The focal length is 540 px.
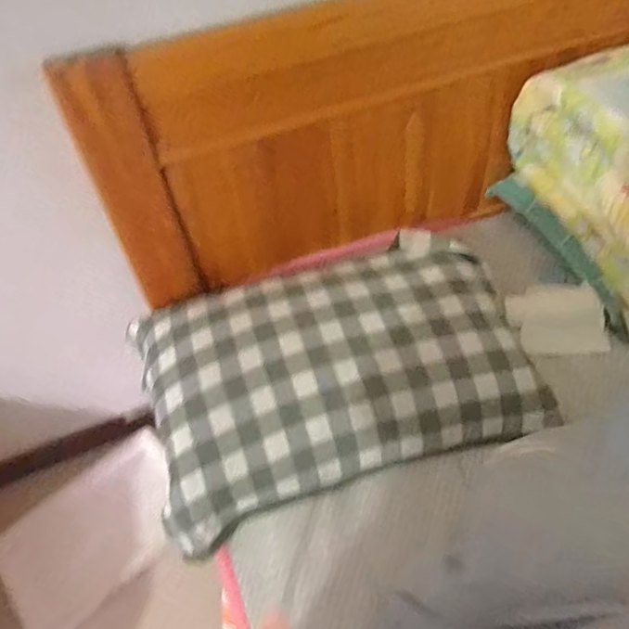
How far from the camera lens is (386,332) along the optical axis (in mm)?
936

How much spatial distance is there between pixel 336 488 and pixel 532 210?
0.74 m

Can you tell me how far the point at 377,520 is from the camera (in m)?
0.86

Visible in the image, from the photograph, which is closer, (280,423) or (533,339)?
(280,423)

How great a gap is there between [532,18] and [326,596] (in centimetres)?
110.2

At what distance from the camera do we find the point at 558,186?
1073mm

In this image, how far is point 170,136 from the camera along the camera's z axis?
90.1cm

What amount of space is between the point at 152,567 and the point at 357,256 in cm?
90.6

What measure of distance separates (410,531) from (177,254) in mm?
654

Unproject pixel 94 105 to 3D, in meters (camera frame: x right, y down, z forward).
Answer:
(-0.326, -0.309, 0.804)

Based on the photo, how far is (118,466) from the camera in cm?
153.4

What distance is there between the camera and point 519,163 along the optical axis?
1150mm

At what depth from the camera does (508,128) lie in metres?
1.14

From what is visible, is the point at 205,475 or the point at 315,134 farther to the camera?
the point at 315,134

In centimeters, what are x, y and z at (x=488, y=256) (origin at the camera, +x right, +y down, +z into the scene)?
(37.2, -12.4, 116.3)

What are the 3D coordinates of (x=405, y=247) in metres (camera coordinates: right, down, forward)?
(0.182, -0.134, 1.083)

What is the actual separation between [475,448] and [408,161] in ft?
1.93

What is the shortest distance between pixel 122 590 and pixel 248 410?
30.40 inches

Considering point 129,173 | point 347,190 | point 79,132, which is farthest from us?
point 347,190

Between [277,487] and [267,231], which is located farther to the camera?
[267,231]

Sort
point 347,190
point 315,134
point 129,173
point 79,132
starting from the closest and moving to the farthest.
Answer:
point 79,132
point 129,173
point 315,134
point 347,190

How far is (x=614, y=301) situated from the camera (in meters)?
1.05

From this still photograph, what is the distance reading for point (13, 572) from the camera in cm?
143.3
